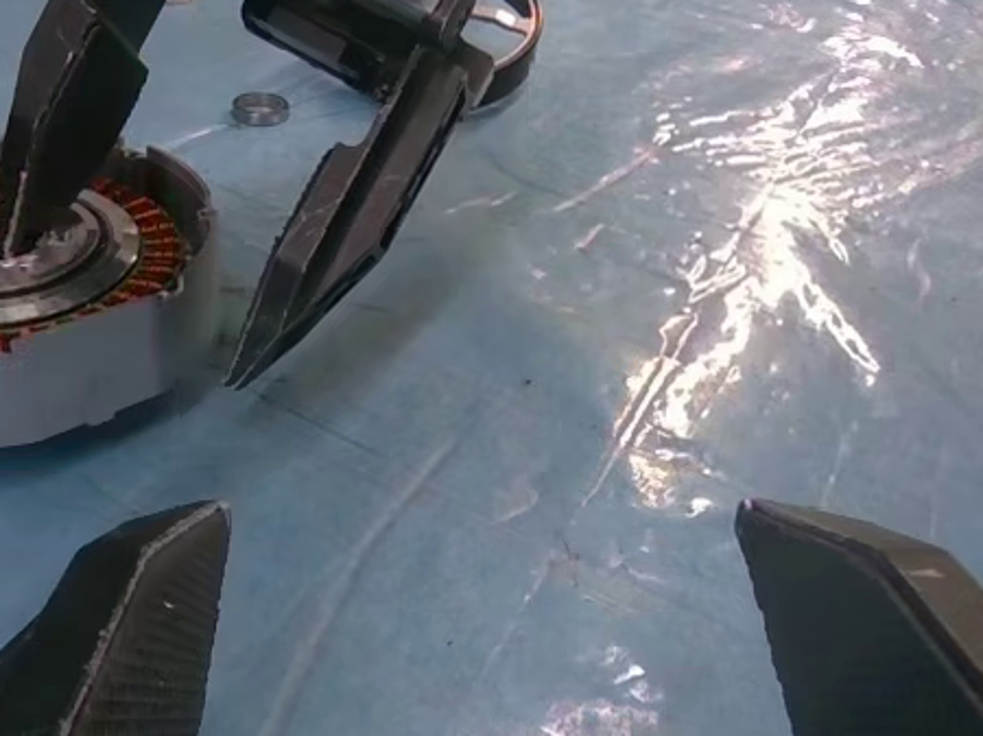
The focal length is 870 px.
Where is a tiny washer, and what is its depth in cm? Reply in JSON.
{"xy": [265, 105], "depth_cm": 30.2}
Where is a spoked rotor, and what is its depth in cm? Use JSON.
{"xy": [512, 12], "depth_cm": 32.7}
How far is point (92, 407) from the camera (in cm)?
17.4
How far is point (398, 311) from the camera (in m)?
0.228
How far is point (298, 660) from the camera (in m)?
0.152
